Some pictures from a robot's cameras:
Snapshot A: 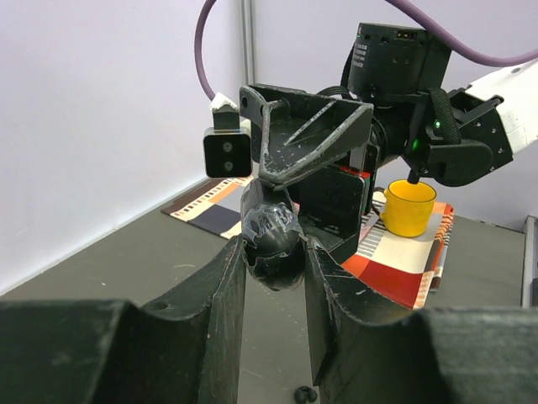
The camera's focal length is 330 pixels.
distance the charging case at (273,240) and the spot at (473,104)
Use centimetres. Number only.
25.0
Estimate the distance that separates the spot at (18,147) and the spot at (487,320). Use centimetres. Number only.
67.2
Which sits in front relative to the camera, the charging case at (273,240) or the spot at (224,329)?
spot at (224,329)
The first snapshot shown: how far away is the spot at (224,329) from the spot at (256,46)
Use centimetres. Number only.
92.8
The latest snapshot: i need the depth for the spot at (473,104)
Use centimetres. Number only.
28.1
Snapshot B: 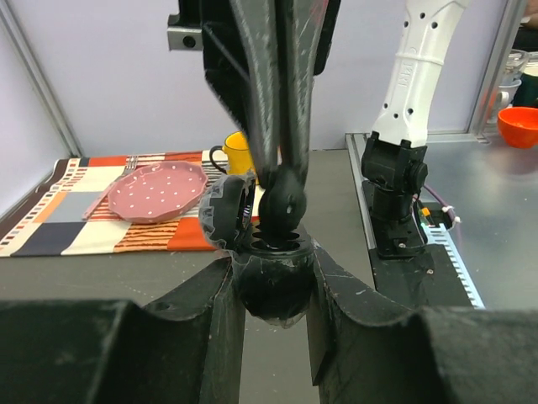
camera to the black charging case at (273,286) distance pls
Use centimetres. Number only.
9.1
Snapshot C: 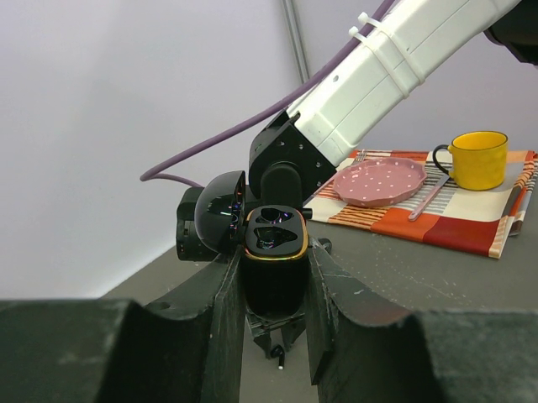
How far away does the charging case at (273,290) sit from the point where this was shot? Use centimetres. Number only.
11.7
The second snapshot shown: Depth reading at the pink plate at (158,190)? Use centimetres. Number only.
66.9
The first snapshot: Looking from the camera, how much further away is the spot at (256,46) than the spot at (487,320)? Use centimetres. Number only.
85.1
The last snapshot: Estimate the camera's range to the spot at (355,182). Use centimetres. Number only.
75.1
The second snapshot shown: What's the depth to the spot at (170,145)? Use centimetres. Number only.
87.1
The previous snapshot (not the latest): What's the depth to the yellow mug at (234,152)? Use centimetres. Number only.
62.6
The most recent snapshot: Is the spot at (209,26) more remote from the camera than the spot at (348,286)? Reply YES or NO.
YES
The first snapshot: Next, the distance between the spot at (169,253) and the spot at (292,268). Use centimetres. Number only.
53.3
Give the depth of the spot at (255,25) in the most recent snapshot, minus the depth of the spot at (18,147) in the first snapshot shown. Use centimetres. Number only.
33.0
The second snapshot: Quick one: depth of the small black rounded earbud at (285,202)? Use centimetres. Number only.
10.4
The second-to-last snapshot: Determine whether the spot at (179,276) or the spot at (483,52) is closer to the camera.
spot at (179,276)
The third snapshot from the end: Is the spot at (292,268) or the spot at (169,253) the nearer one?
spot at (292,268)
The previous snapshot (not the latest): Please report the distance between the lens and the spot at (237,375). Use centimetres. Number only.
10.1
